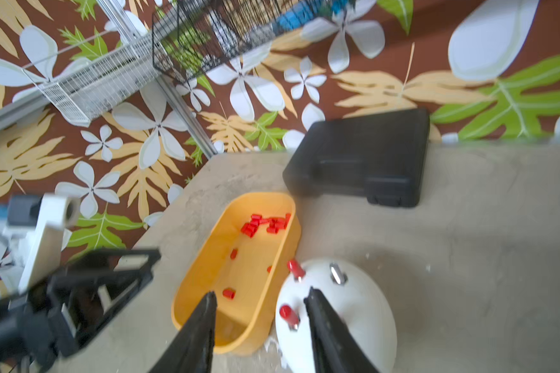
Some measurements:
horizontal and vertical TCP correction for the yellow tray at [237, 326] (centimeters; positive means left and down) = [3.8, 24.7]
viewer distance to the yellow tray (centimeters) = 33.1
